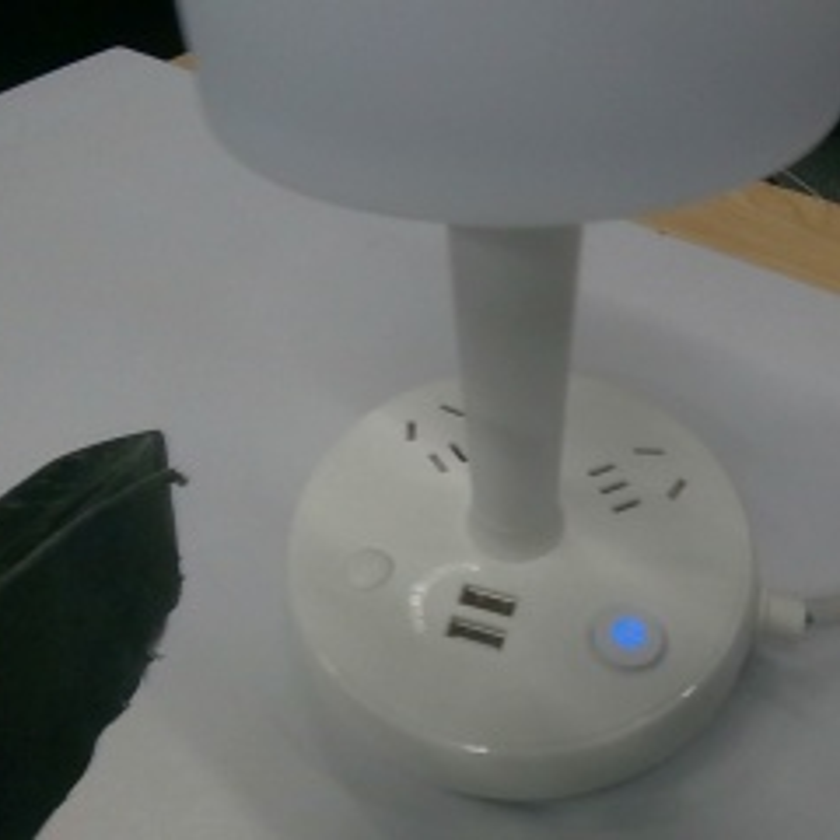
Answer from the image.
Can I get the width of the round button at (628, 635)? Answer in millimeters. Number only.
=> 15
